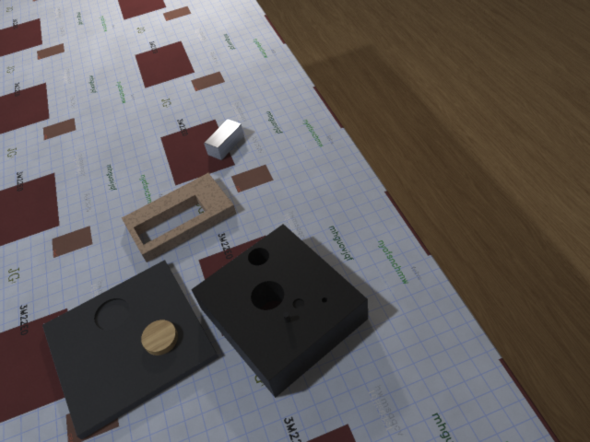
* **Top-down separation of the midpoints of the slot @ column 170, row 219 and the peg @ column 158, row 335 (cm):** 16.5 centimetres
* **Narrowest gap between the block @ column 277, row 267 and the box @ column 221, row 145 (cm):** 18.6 centimetres
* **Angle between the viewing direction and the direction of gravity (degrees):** 40°
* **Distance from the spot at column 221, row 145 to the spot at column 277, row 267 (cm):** 24.4 centimetres
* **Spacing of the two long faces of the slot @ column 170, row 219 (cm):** 3.5 centimetres
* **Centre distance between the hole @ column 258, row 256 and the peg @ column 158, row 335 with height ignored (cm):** 13.4 centimetres
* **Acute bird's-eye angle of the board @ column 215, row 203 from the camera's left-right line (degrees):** 32°
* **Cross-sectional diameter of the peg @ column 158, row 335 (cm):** 3.7 centimetres
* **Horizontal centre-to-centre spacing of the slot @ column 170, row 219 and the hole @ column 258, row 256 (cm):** 15.0 centimetres
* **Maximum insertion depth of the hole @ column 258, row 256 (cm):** 2.9 centimetres
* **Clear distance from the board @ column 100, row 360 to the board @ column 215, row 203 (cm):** 1.8 centimetres
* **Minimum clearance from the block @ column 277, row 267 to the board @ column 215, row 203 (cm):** 8.8 centimetres
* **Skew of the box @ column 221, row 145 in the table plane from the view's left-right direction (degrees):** 57°
